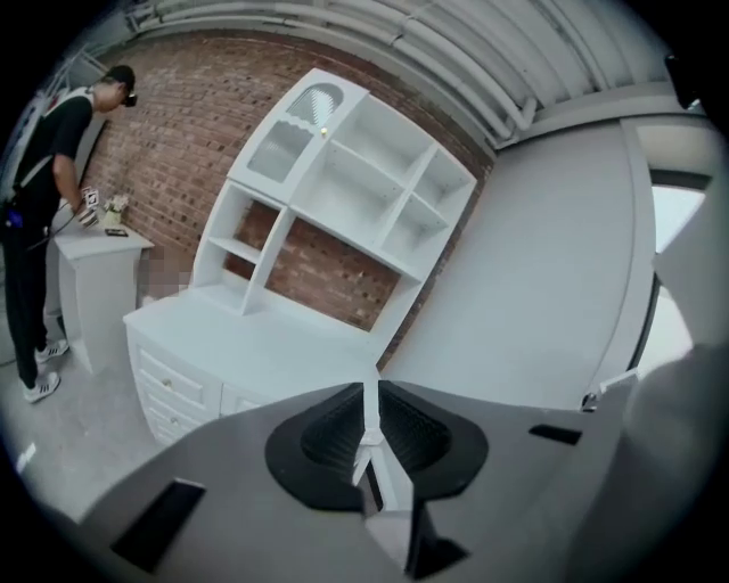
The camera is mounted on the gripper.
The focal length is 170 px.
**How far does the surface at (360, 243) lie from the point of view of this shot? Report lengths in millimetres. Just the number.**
695

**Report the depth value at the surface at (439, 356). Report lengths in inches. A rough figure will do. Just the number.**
35

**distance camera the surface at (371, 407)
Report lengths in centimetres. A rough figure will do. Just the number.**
57

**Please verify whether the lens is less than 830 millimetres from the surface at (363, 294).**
No.

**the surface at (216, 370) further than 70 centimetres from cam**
No.

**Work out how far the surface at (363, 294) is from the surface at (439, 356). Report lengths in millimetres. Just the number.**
583

